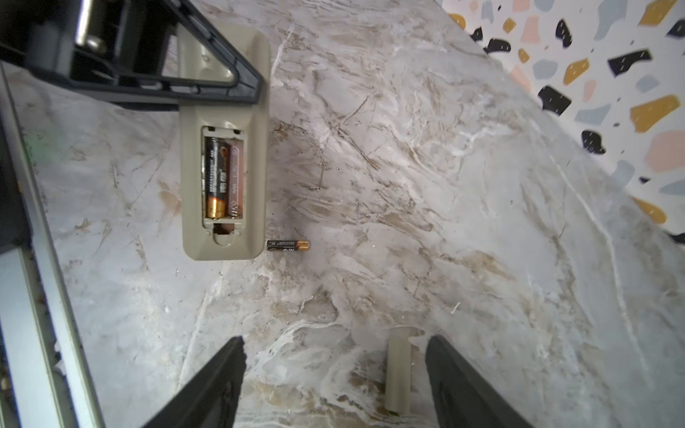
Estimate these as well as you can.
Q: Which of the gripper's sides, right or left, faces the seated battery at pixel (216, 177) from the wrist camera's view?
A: Left.
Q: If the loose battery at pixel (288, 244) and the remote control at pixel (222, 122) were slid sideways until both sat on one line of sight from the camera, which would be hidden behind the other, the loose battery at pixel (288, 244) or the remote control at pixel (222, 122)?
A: The loose battery.
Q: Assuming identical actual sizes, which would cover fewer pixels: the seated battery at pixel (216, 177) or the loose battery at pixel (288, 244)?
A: The loose battery.
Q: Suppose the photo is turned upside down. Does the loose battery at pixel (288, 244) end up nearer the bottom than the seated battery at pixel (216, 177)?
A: No.
